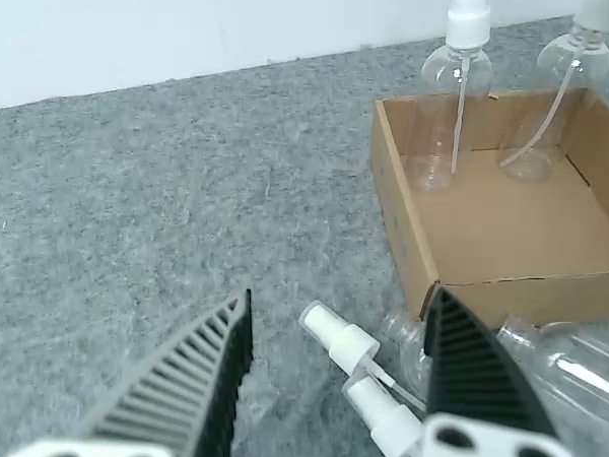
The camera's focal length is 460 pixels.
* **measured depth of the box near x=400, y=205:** 260 millimetres
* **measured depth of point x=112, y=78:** 424 millimetres
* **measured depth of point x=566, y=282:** 220 millimetres
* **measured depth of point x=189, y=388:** 88 millimetres
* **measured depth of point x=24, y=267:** 292 millimetres
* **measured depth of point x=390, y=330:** 254 millimetres
